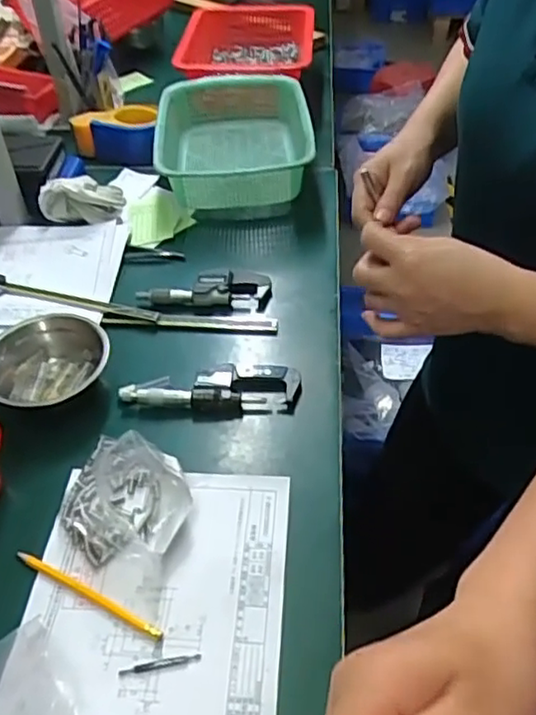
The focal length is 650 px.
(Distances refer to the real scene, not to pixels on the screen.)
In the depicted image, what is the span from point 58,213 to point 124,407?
0.321 meters

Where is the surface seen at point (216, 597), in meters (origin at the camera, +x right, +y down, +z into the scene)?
(-0.042, 0.195, 0.530)

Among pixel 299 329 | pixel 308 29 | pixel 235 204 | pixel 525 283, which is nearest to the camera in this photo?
pixel 525 283

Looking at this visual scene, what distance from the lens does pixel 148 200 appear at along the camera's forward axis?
0.885 m

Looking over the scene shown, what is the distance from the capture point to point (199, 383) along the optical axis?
2.158ft

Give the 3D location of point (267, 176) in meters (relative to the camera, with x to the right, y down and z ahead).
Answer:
(0.000, -0.230, 0.825)

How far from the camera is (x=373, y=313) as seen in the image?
527 millimetres

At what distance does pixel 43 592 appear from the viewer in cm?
53.5

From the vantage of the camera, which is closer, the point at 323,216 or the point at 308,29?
the point at 323,216

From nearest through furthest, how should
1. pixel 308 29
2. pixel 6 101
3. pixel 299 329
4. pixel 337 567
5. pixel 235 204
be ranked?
pixel 337 567
pixel 299 329
pixel 235 204
pixel 6 101
pixel 308 29

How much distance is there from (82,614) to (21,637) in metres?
0.053

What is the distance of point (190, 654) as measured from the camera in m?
0.500

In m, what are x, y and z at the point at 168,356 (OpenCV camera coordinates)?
(-0.109, -0.001, 0.714)

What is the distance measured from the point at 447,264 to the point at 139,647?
1.216ft

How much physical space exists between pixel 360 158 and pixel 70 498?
5.404 ft

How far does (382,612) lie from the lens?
108.1cm

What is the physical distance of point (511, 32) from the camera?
0.498 m

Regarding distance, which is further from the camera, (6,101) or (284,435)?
(6,101)

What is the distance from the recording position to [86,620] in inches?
20.39

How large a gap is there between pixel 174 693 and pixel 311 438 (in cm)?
25.7

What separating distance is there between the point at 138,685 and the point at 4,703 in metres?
0.093

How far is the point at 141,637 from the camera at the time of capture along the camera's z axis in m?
0.510
